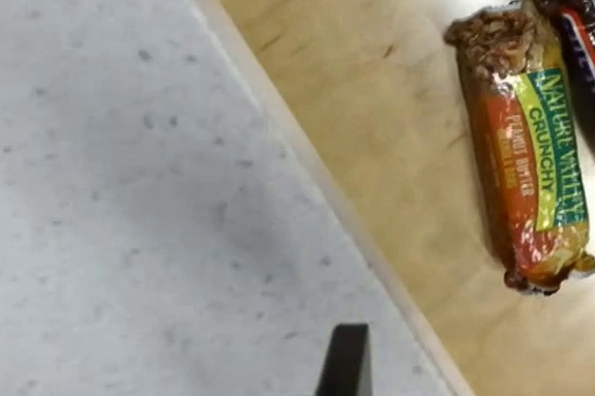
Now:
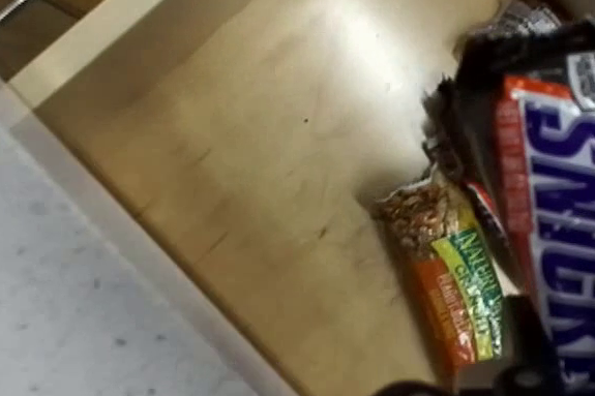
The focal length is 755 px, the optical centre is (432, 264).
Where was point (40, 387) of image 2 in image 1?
[46, 99]
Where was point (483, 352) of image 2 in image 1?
[545, 211]
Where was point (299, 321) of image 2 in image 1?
[347, 146]
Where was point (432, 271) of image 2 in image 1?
[502, 109]
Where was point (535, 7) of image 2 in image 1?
out of view
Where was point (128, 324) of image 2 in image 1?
[156, 41]
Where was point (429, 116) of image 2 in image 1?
out of view
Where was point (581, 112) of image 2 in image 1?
out of view
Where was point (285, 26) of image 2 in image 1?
out of view
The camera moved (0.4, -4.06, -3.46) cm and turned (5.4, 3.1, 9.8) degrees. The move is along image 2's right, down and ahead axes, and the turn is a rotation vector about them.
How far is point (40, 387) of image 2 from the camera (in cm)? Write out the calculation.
Match in image 1: (46, 99)
Lens distortion: small
With the camera's turn undone = (46, 99) rotated by (-5.4, -3.1, -9.8) degrees = (-19, 240)
Parallax in y = 240 - 387 = -147 px
Pixels from centre = 240 - 264 = -24 px
Depth = (focal length · move down - pixels from centre · move ahead) / parallax = (755 · (-4.06) - (-24) · (-3.46)) / (-147) = (-3065.3 - 83.04) / (-147) = -3148.34 / (-147) = 21.4 cm
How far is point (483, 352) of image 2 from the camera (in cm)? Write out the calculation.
Match in image 1: (545, 211)
Lens distortion: small
With the camera's turn undone = (545, 211) rotated by (-5.4, -3.1, -9.8) degrees = (499, 267)
Parallax in y = 267 - 352 = -85 px
Pixels from centre = 267 - 264 = 3 px
Depth = (focal length · move down - pixels from centre · move ahead) / parallax = (755 · (-4.06) - 3 · (-3.46)) / (-85) = (-3065.3 - (-10.38)) / (-85) = -3054.92 / (-85) = 35.9 cm
